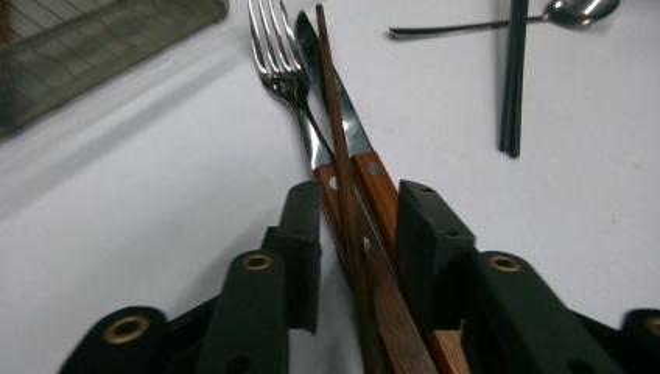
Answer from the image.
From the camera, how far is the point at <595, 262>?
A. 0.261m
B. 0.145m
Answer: B.
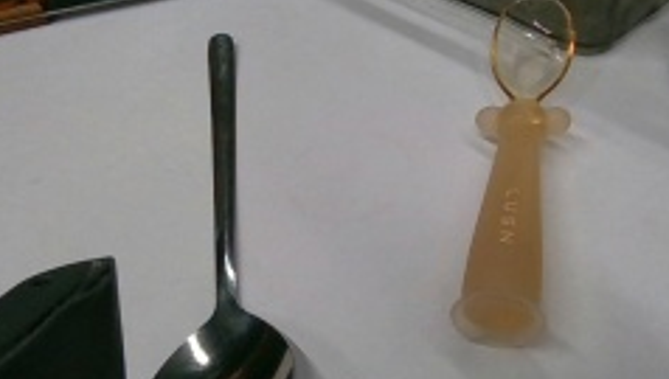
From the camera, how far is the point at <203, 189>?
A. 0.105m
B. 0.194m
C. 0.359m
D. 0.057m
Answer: B.
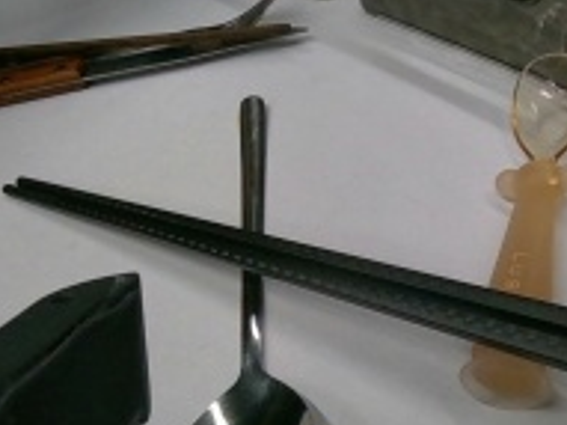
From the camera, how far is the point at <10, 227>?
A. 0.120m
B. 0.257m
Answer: B.
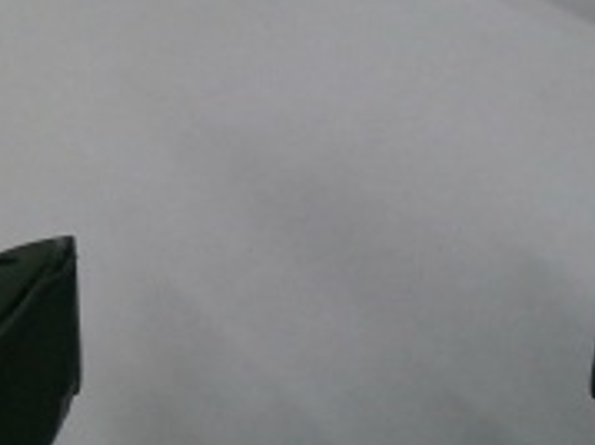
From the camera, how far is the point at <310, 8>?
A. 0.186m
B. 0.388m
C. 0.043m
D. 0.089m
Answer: A.
